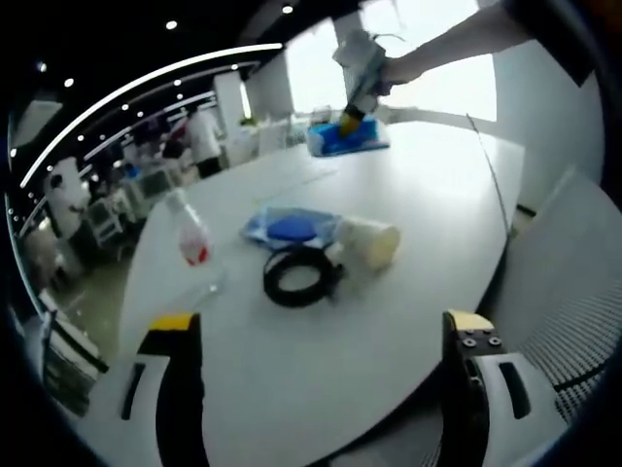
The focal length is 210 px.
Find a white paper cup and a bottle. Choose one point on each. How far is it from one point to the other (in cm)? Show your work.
White paper cup: pixel (374, 240), depth ≈ 27.6 cm
Bottle: pixel (195, 243), depth ≈ 25.7 cm
Difference in the image plane ≈ 25.2 cm
Depth difference = 27.6 − 25.7 = 1.9 cm
Straight-line distance = √(difference in the image plane² + depth difference²) = √(25.2² + 1.9²) = 25.3 cm
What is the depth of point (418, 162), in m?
0.674
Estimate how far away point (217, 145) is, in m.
2.354
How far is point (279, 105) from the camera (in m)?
4.392
